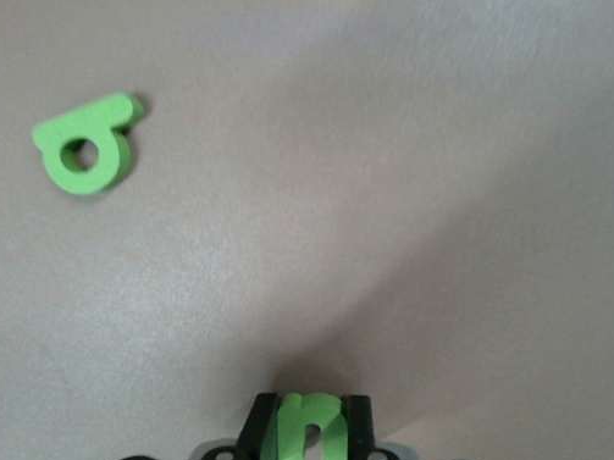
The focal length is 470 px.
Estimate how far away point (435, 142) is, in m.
0.148
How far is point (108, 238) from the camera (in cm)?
15.3
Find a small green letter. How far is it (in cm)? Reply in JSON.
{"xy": [100, 121], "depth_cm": 14.1}
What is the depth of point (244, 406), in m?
0.161
